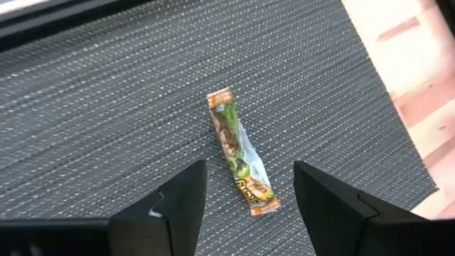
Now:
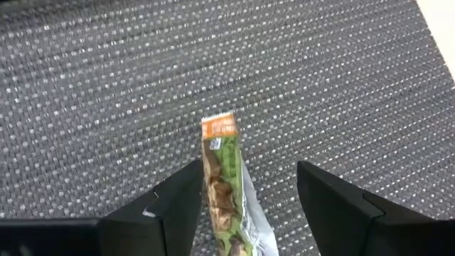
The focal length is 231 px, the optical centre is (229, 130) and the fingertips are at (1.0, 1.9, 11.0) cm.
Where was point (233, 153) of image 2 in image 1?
[232, 111]
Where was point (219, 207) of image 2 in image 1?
[228, 143]
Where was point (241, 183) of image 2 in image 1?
[238, 130]
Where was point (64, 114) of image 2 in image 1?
[119, 102]
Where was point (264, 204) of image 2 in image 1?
[253, 144]
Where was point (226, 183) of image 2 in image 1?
[230, 130]
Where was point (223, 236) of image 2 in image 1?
[232, 159]
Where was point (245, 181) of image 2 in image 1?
[241, 129]
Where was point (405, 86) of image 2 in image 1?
[336, 59]
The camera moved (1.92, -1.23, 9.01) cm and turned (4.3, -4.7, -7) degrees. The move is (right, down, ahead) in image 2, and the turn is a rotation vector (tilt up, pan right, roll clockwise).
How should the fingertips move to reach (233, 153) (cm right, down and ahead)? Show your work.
Same point in image 1: (232, 111)
Lens distortion: small
With the camera's turn undone = (232, 111) rotated by (-4.3, 4.7, 7) degrees = (252, 130)
Parallax in y = 130 − 153 = -23 px
Pixels from centre = 130 − 130 = 0 px
Depth = (focal length × move down − pixels from centre × move ahead) / parallax = (231 × (-1.23) − 0 × 9.01) / (-23) = (-284.13 − 0) / (-23) = -284.13 / (-23) = 12.4 cm
Right of the camera = (x − centre x) × depth / focal length = (233 − 229) × 12.4 / 231 = 0.2 cm
Down from the camera = (y − centre y) × depth / focal length = (153 − 130) × 12.4 / 231 = 1.2 cm
Offset = (right, down, depth) − fingertips = (0.2, 1.2, 12.4) − (1.0, 1.9, 11.0) = (-0.8, -0.7, 1.4) cm
Between the fingers? maybe
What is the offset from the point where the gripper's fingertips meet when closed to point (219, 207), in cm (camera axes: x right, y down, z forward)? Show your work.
Same point in image 1: (228, 143)
Lens distortion: small
With the camera's turn undone = (228, 143) rotated by (-4.3, 4.7, 7) degrees = (244, 161)
Parallax in y = 161 − 207 = -46 px
Pixels from centre = 161 − 130 = 31 px
Depth = (focal length × move down − pixels from centre × move ahead) / parallax = (231 × (-1.23) − 31 × 9.01) / (-46) = (-284.13 − 279.31) / (-46) = -563.44 / (-46) = 12.2 cm
Right of the camera = (x − centre x) × depth / focal length = (219 − 229) × 12.2 / 231 = -0.5 cm
Down from the camera = (y − centre y) × depth / focal length = (207 − 130) × 12.2 / 231 = 4.1 cm
Offset = (right, down, depth) − fingertips = (-0.5, 4.1, 12.2) − (1.0, 1.9, 11.0) = (-1.5, 2.2, 1.2) cm
Between the fingers? no
